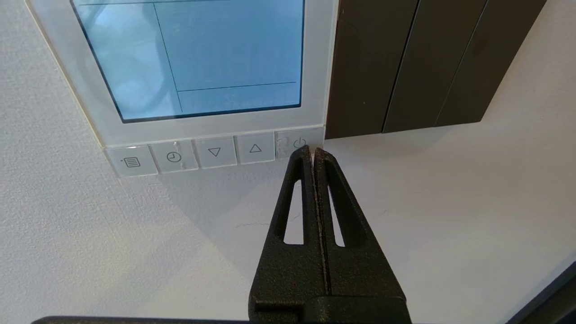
[request] Estimate the distance from the camera to the spot at (x=232, y=140).
[reply] around 11.3 centimeters
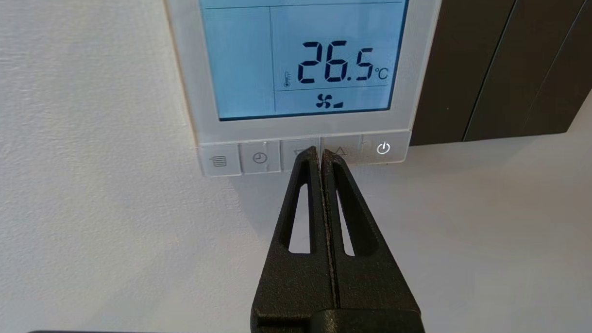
[request] Estimate the distance from the camera to the lit power button at (x=383, y=148).
[reply] around 12.5 centimeters
